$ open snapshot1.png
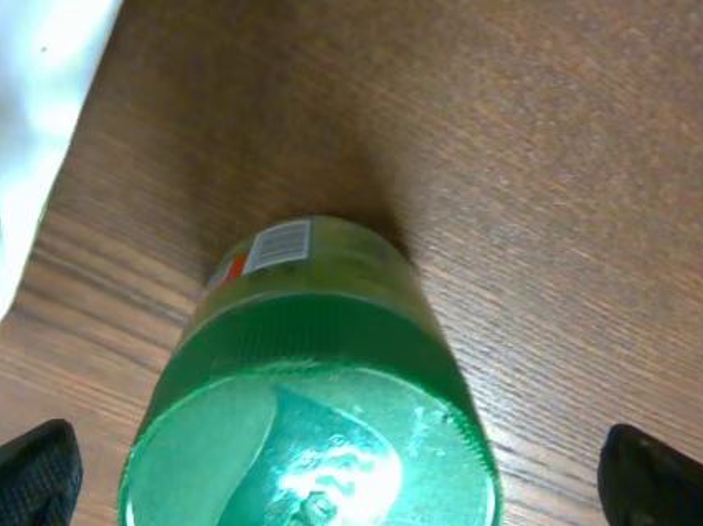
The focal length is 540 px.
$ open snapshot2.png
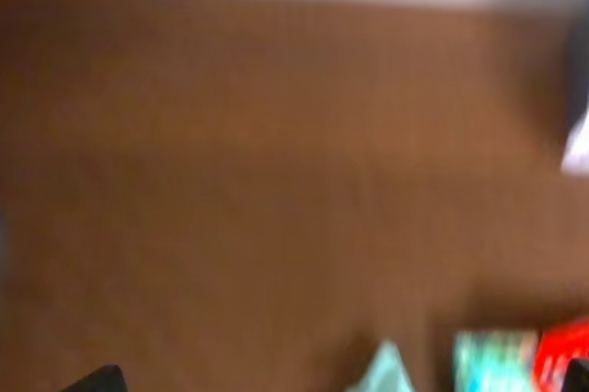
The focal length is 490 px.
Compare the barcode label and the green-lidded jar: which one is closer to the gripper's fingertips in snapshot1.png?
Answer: The green-lidded jar.
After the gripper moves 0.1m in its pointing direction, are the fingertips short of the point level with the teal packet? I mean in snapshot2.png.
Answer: Yes.
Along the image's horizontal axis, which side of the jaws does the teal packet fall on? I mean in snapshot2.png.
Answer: Right.
